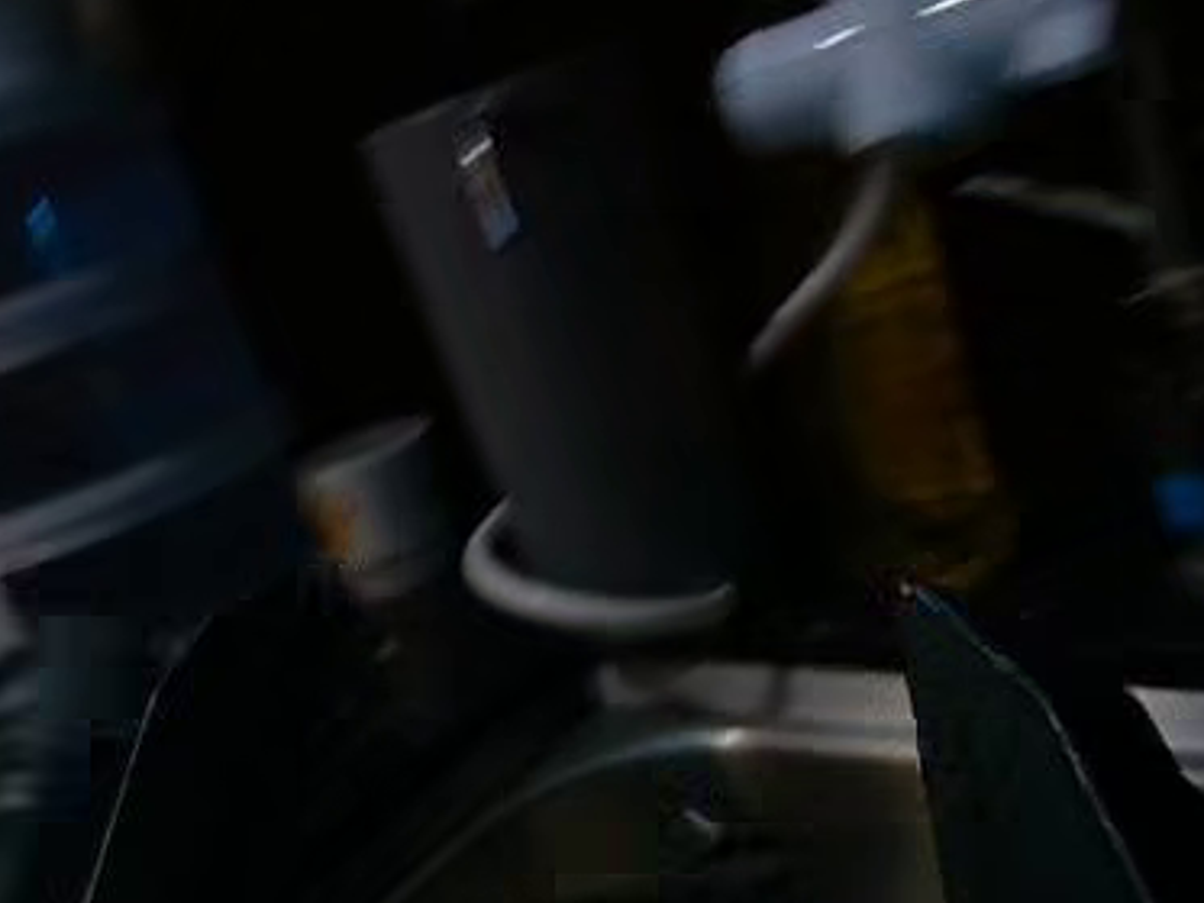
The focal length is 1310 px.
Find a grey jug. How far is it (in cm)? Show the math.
Position in the image: (585, 333)
Opposite edges: (503, 80), (640, 638)
Size in the image = sqrt((640 - 503)^2 + (638 - 80)^2) = 575 px
Physical size: about 21.8 cm
Distance from the camera = focal length * physical size / size in the image = 1310 * 21.8 / 575 = 49.7 cm
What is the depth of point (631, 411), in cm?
51.4
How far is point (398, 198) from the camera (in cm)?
51.7
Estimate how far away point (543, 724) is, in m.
0.53
